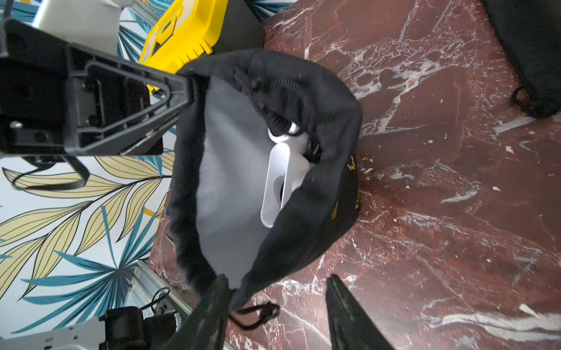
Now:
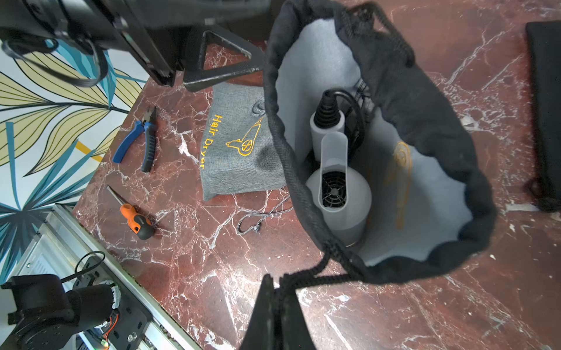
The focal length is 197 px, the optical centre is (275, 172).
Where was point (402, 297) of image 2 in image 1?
[408, 262]
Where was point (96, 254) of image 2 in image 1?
[163, 290]
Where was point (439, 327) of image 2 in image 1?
[457, 285]
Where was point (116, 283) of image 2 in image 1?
[178, 310]
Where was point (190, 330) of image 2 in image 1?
[232, 341]
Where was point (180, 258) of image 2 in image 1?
hidden
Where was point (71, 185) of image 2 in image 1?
[146, 242]
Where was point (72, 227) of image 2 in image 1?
[149, 275]
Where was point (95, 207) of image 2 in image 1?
[160, 254]
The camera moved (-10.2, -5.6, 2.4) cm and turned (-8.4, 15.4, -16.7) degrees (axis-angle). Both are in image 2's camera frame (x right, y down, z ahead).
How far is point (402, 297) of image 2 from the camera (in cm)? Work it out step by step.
Match in image 1: (408, 262)
Lens distortion: small, but non-square pixels can throw off triangulation
Estimated depth ≈ 24.9 cm
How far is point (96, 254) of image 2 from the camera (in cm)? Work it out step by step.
Match in image 1: (163, 290)
Lens distortion: small, but non-square pixels can throw off triangulation
Estimated depth ≈ 41.8 cm
